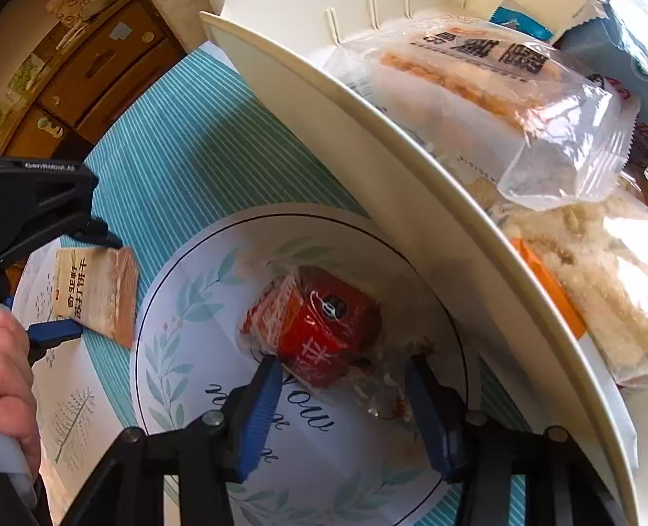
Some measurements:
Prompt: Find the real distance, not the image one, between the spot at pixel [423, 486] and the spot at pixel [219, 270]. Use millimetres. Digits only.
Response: 160

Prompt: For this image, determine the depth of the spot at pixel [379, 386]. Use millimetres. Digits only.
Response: 126

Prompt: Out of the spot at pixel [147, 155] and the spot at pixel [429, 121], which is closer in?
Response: spot at pixel [429, 121]

